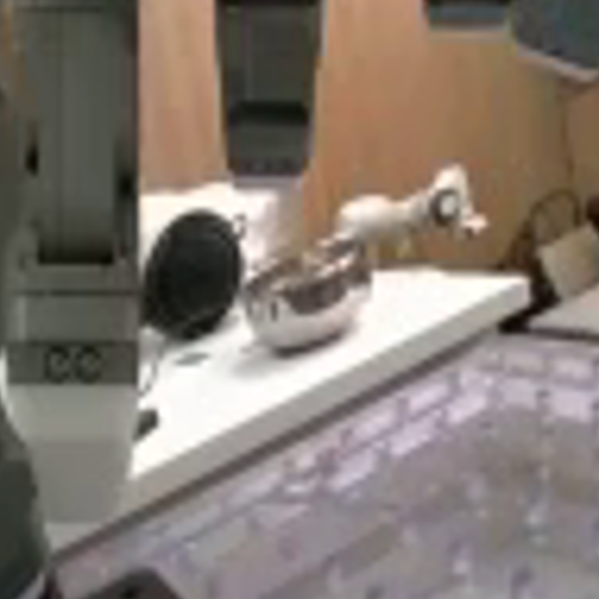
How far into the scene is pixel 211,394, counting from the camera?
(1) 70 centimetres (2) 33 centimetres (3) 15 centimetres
1
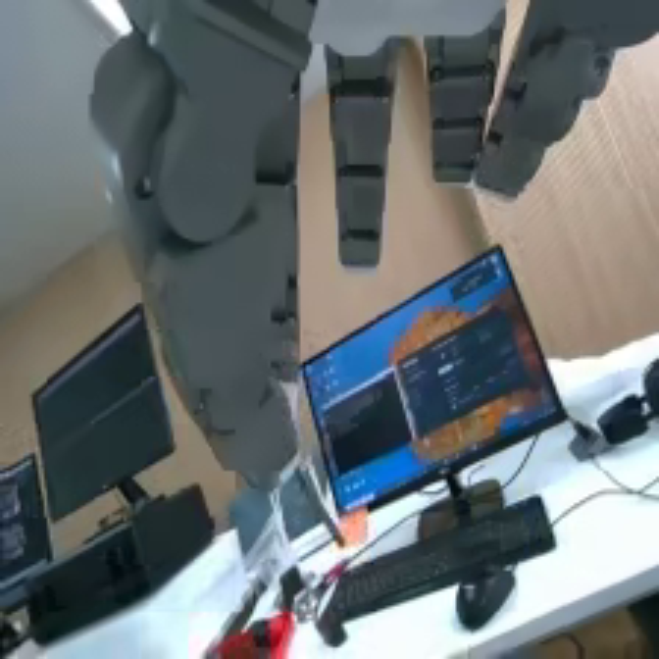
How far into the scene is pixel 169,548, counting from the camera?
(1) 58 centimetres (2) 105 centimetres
2
